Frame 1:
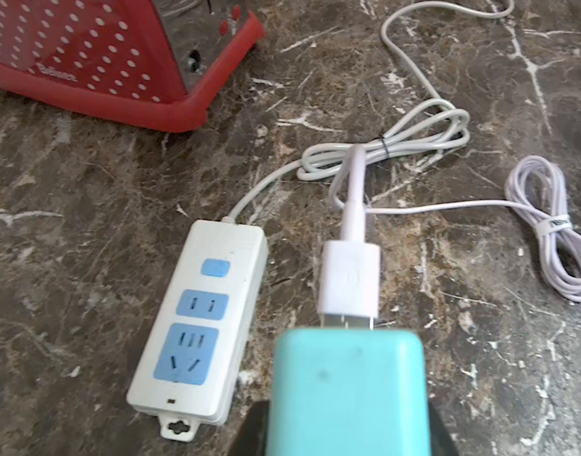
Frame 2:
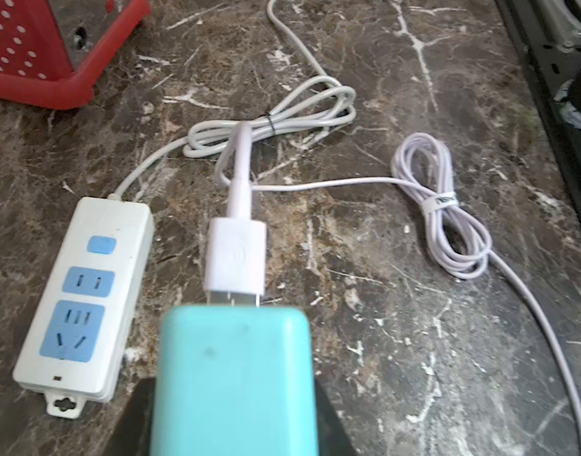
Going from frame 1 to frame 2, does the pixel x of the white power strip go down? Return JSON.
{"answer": "yes"}

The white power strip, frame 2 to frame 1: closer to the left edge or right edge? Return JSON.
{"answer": "right edge"}

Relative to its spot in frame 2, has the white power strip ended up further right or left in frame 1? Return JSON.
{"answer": "right"}

